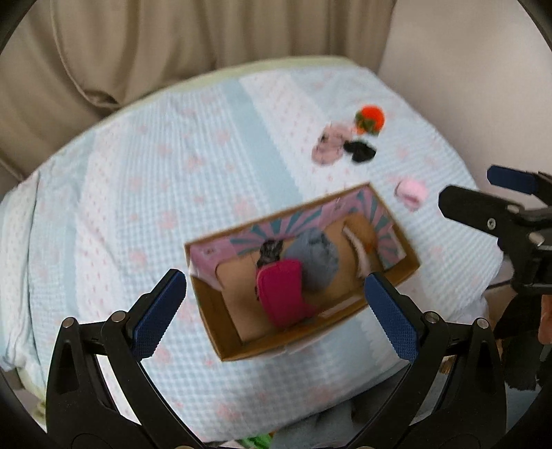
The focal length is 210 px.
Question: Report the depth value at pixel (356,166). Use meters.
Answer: 0.436 meters.

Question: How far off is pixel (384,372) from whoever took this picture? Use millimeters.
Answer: 250 millimeters.

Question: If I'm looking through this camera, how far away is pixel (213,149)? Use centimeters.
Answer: 45.6 centimeters.

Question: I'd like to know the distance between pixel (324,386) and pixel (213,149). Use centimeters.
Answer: 51.9 centimeters.

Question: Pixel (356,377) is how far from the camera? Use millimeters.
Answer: 252 millimeters.

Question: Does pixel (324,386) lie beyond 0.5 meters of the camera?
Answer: No.

